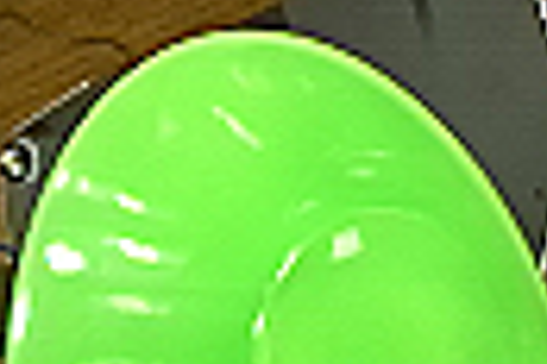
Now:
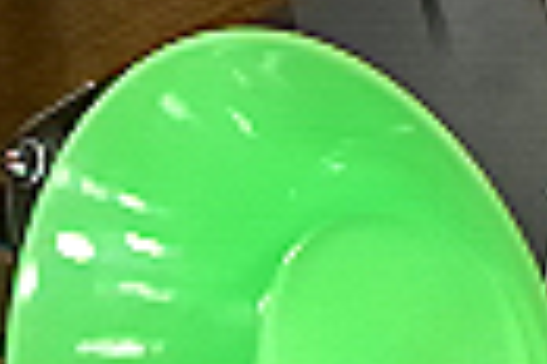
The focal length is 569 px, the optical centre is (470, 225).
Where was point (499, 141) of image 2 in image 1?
hidden
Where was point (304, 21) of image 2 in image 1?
on the gripper
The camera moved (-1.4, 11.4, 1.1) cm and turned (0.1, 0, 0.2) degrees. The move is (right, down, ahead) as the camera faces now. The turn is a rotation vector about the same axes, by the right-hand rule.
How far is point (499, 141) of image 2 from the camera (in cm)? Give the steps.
In image 1: hidden, so can't triangulate
Depth ≈ 46.6 cm
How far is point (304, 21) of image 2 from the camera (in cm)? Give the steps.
In image 1: it moves with the camera, so can't triangulate
Depth ≈ 53.3 cm
